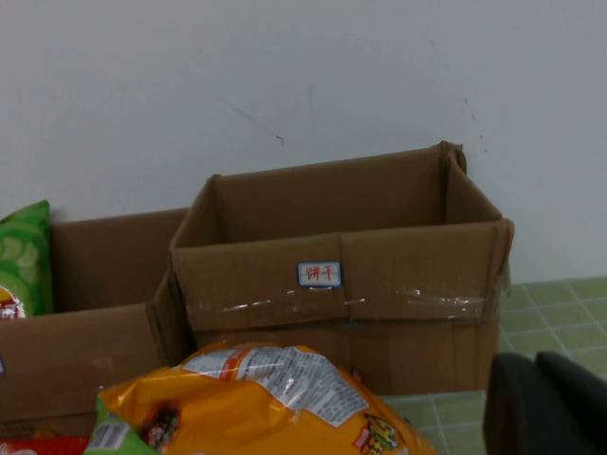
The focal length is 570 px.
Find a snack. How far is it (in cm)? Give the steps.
Pixel: (243, 398)
Opposite edges: (101, 399), (377, 399)
Size in the image = 377 - 101 = 276 px
Actual size: about 18.8 cm
Distance = focal length * actual size / size in the image = 570 * 18.8 / 276 = 38.8 cm
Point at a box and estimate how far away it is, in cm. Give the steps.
Pixel: (367, 261)
Opposite edges: (173, 286), (505, 262)
Size in the image = sqrt((505 - 173)^2 + (286 - 262)^2) = 333 px
Actual size: about 29.1 cm
Distance = focal length * actual size / size in the image = 570 * 29.1 / 333 = 49.8 cm
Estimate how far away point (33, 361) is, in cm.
52.2
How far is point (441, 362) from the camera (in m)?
0.545
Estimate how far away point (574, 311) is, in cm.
65.2
